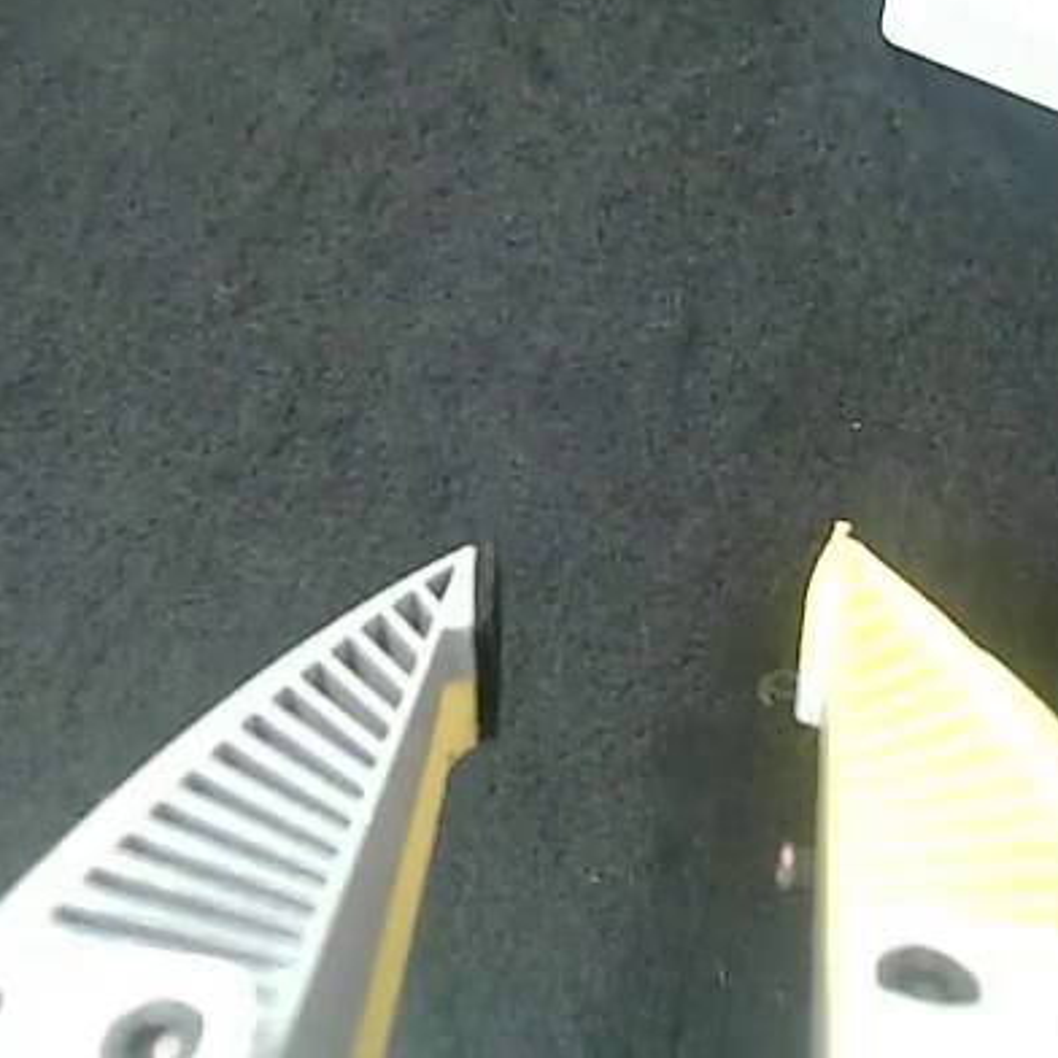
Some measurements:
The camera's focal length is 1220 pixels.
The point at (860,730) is 5.9 cm above the tabletop.
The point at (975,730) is 6.1 cm above the tabletop.
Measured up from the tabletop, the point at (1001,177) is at 0.0 cm.
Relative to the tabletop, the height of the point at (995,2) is 1.9 cm.
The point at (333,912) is 8.1 cm above the tabletop.
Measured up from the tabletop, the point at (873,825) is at 6.8 cm.
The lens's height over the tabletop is 16.8 cm.
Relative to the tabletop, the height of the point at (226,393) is 0.0 cm.
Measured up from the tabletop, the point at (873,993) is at 8.7 cm.
